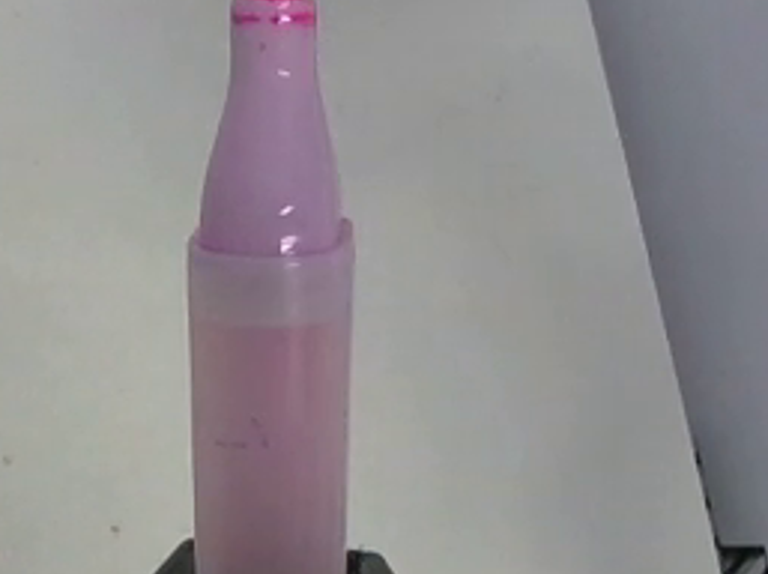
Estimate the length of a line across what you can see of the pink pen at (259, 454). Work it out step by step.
True size ≈ 1.4 cm
Endpoints: (195, 454), (345, 454)
Apparent size = 345 - 195 = 150 px
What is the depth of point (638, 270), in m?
0.681
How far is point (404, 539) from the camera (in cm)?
48.8
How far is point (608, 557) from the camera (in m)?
0.626
